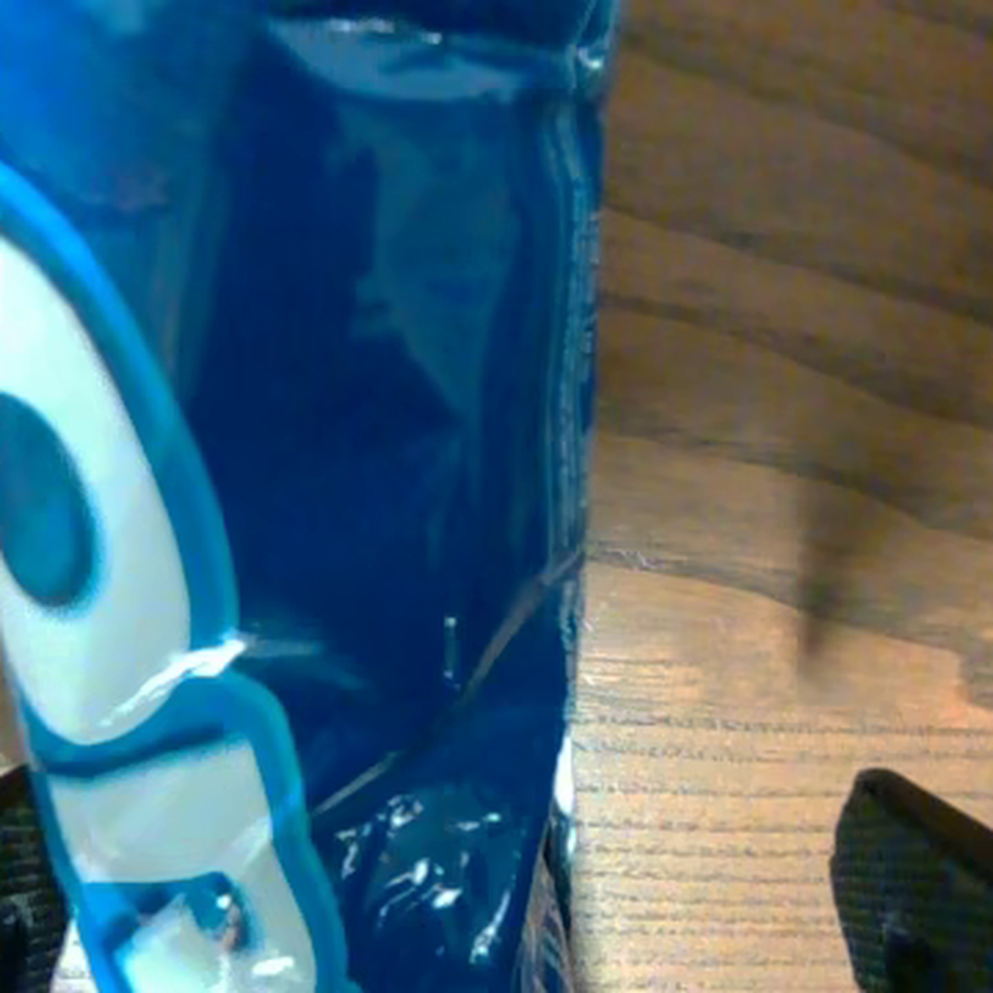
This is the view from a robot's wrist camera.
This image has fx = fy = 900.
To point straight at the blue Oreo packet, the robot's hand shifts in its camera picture up.
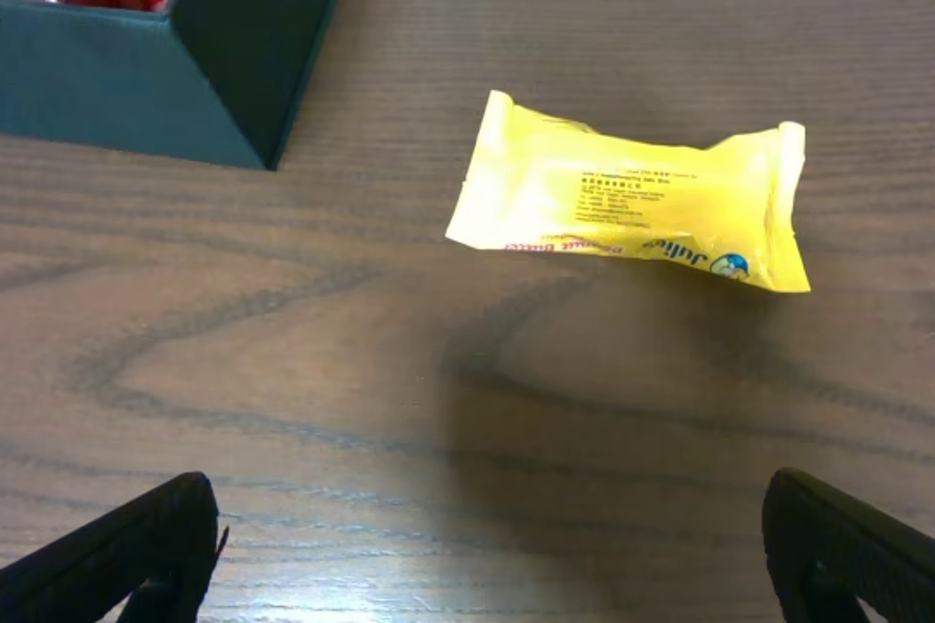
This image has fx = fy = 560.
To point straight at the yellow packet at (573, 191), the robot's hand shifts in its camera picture up.
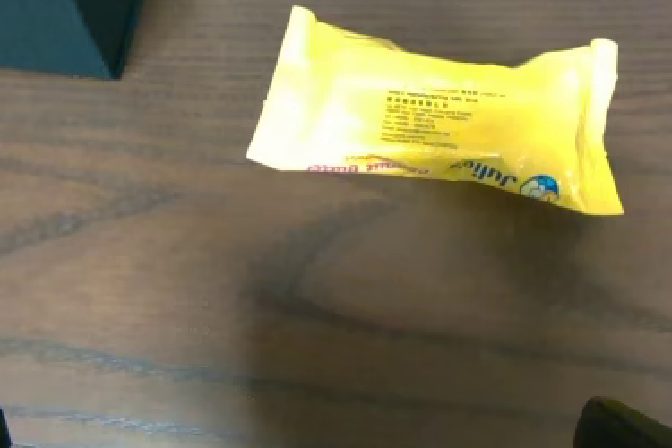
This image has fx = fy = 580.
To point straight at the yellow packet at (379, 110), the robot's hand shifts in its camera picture up.
